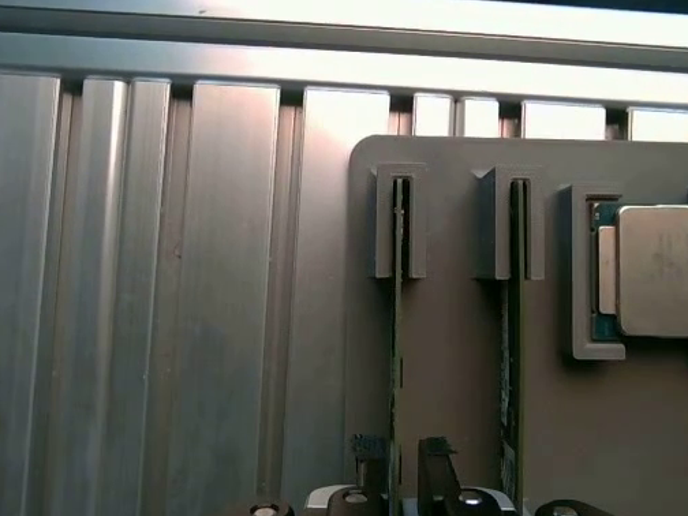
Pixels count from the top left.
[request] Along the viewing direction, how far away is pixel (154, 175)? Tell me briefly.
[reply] Somewhere near 19.6 cm.
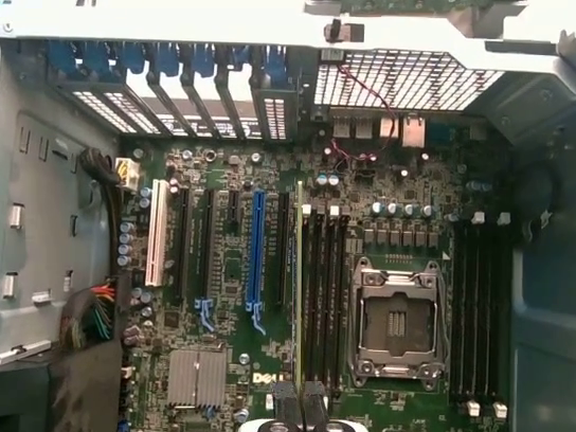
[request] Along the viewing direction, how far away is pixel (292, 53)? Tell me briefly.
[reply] Somewhere near 23.8 cm.
